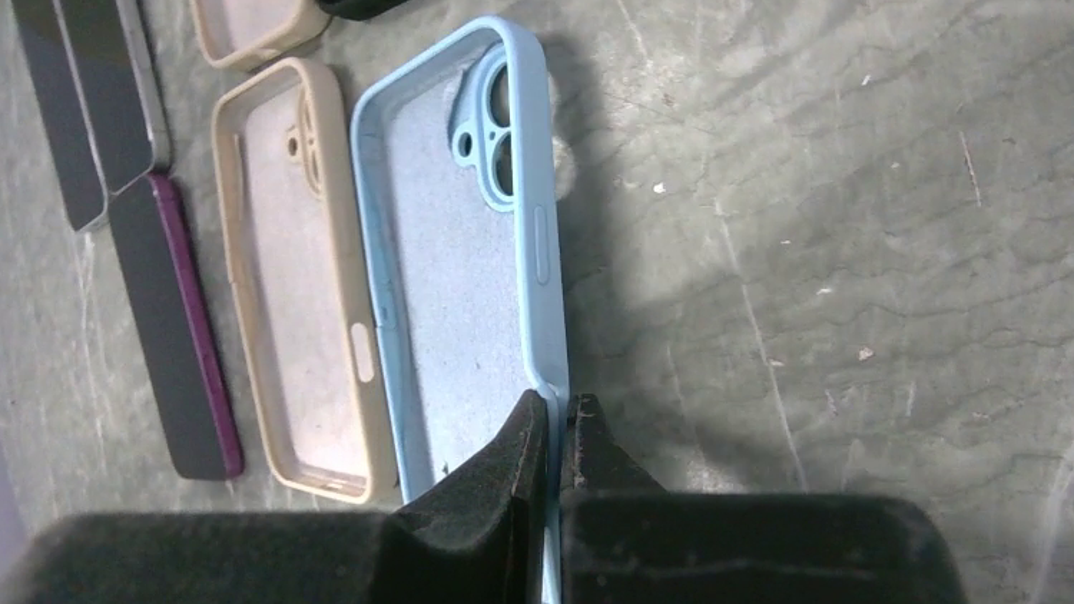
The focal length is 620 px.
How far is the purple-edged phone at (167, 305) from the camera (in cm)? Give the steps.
Real size: about 14.4 cm
Edge pixels: (137, 182), (210, 478)
Size in pixels = sqrt((210 - 137)^2 + (478 - 182)^2) = 305 px
Depth = focal length * real size / size in pixels = 620 * 14.4 / 305 = 29.3 cm
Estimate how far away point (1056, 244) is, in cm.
10.1
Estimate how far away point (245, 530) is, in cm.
3.3
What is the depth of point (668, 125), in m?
0.138
